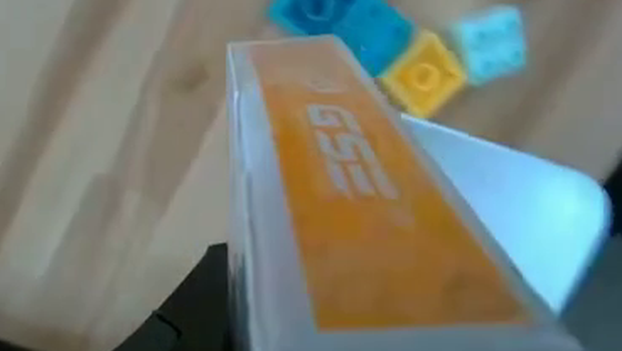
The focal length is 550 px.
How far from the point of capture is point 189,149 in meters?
0.284

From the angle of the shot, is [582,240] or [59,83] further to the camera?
[582,240]

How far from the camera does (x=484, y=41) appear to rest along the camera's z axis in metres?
0.286

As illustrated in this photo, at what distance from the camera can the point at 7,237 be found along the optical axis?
10.71 inches

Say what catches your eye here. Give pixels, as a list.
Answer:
- orange card (371, 206)

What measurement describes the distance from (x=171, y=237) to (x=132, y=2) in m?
0.126

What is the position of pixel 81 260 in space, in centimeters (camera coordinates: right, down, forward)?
(-12.7, 4.7, 28.8)

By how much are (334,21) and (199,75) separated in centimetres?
7.2

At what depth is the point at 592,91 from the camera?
340 mm

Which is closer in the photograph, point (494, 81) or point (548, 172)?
point (548, 172)

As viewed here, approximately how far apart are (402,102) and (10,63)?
0.638 ft

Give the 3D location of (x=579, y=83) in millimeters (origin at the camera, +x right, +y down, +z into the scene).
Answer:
(151, -53, 336)

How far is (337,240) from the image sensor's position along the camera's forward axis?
6.4 centimetres

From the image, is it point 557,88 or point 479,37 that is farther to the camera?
point 557,88

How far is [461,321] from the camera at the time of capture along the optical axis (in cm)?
5.5

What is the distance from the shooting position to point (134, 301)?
30.4cm

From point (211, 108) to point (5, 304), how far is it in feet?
0.523

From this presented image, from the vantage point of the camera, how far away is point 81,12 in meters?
0.248
